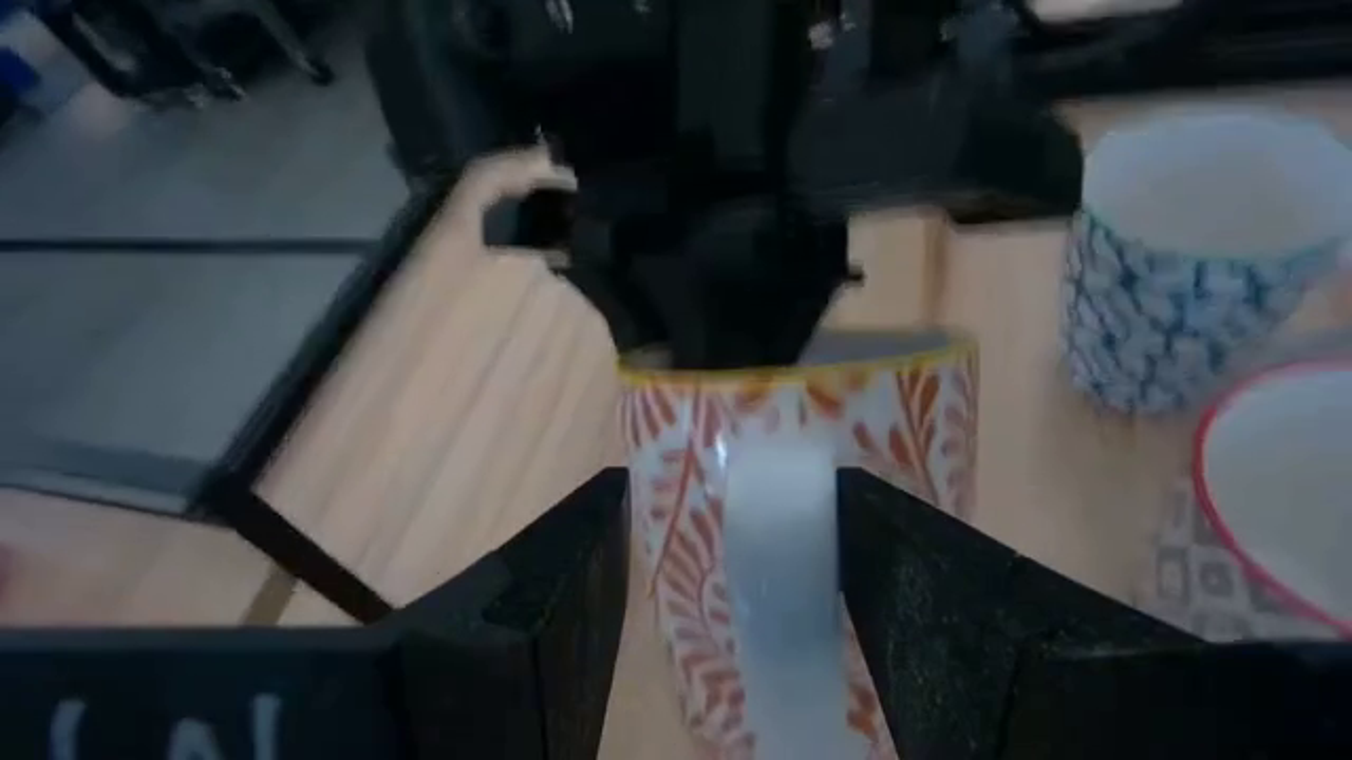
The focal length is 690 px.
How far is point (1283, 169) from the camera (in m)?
0.244
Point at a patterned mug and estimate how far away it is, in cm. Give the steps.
Position in the image: (1213, 222)
Opposite edges: (1207, 112), (1207, 391)
Span in the image = 391 - 112 = 279 px
Physical span: about 10.8 cm
Distance from the camera = focal length * physical span / span in the image = 690 * 10.8 / 279 = 26.7 cm
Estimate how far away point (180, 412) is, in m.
1.887
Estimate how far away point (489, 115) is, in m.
0.141
